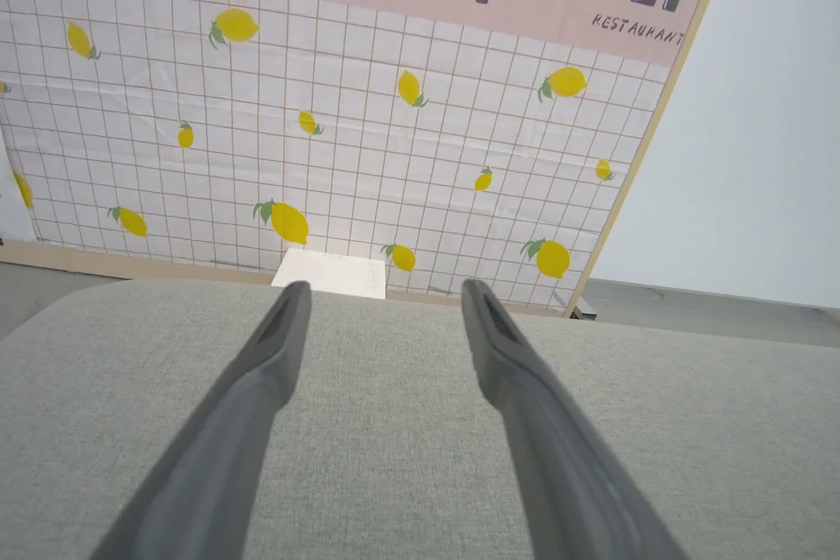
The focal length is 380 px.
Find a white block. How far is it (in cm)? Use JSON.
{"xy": [332, 273], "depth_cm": 80.5}
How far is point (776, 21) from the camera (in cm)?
78.3
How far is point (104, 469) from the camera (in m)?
0.183
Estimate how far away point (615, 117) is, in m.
0.718
